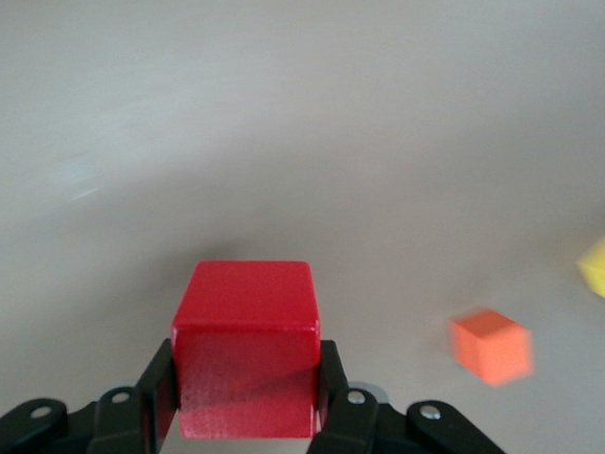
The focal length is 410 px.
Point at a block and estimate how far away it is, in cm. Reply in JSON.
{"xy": [246, 322], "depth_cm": 13.7}
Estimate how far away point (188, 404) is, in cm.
14.3
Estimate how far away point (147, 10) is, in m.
0.32
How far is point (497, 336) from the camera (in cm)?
39.7
